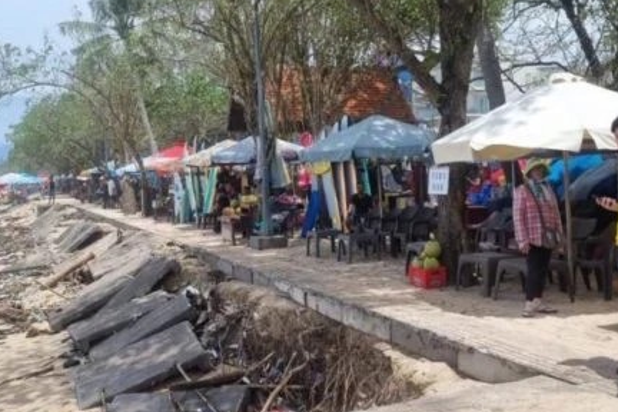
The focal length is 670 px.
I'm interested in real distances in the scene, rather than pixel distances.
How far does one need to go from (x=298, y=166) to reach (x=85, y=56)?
15912mm

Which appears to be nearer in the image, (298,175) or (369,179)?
(369,179)

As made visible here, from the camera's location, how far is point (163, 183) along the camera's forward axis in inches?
1304

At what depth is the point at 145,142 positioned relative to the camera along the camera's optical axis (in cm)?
4270

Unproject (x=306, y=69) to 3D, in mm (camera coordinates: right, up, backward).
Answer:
(-49, 3967, -19682)

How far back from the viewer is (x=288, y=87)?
22177 mm

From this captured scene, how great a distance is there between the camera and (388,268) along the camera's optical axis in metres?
10.3

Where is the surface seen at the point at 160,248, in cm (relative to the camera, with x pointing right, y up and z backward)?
(-328, -95, -1513)

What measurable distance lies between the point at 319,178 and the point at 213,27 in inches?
273

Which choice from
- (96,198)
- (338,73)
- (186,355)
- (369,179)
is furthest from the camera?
(96,198)

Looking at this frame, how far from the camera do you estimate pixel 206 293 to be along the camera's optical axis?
10.6m

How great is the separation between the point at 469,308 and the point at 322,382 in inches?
69.1

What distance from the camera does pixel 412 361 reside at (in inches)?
229

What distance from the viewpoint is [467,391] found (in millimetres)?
4204

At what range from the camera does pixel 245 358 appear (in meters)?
8.30

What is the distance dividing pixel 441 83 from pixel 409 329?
3.91 meters

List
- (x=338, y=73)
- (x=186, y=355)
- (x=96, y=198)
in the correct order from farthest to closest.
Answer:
1. (x=96, y=198)
2. (x=338, y=73)
3. (x=186, y=355)

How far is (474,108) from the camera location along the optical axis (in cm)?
4356

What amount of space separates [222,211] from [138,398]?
37.3 feet

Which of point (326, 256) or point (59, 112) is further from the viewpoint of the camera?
point (59, 112)

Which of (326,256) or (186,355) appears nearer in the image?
(186,355)

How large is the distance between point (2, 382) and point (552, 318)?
7331mm

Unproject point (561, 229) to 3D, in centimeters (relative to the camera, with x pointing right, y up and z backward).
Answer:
(270, -25, -702)
